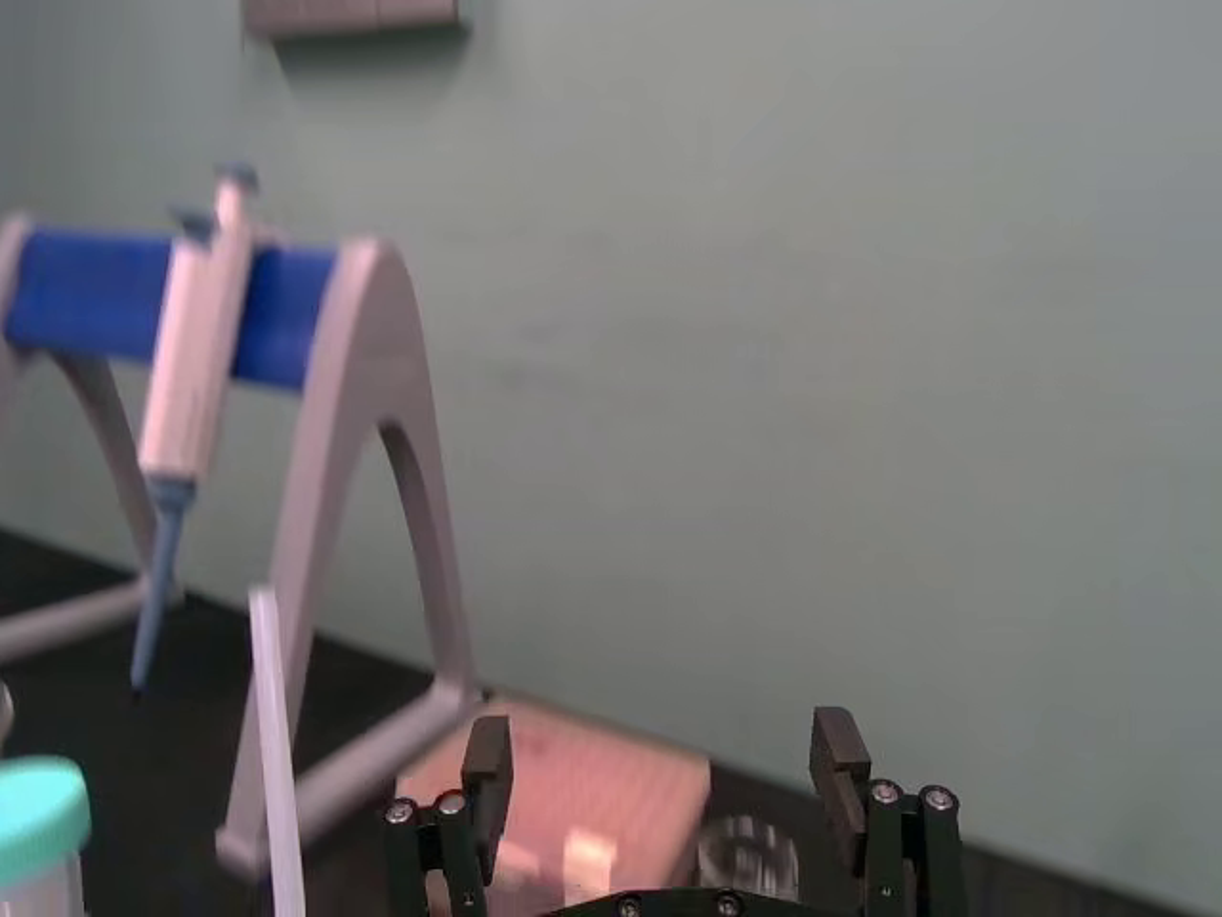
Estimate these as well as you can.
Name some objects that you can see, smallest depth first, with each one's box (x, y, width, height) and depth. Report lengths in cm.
1. pink box: [397, 699, 313, 218], 31.2 cm
2. pipette stand: [218, 241, 261, 636], 33.5 cm
3. pipette stand: [0, 218, 155, 445], 48.5 cm

